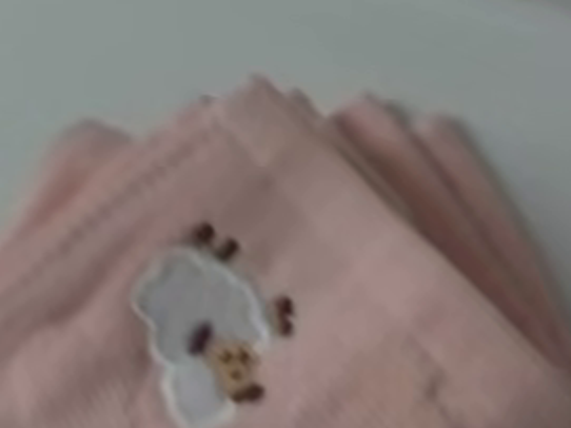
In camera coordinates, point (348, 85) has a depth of 30 centimeters.
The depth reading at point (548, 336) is 26 centimeters.
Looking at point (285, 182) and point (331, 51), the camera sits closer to point (285, 182).
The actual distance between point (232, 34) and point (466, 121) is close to 6 centimeters.
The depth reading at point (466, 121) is 29 centimeters.
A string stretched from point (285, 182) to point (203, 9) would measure 11 centimeters.
